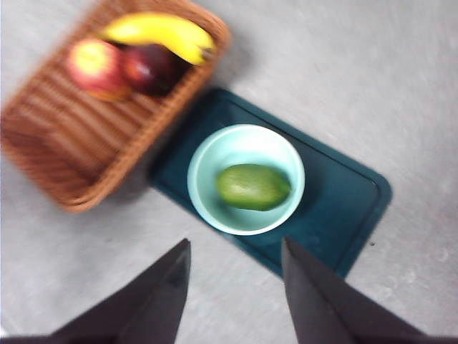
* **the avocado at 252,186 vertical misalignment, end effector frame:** down: 6.7 centimetres
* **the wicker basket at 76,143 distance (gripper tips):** 38.8 centimetres
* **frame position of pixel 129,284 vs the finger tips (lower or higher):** lower
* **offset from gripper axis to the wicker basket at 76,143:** left: 21.4 centimetres and down: 5.2 centimetres
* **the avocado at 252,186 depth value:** 34.1 centimetres
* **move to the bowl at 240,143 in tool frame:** right: 0.7 centimetres, down: 3.3 centimetres and forward: 25.3 centimetres
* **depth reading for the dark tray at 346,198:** 37.1 centimetres
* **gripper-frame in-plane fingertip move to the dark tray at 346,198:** right: 12.7 centimetres and down: 9.2 centimetres
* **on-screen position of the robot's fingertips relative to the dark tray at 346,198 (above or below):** below
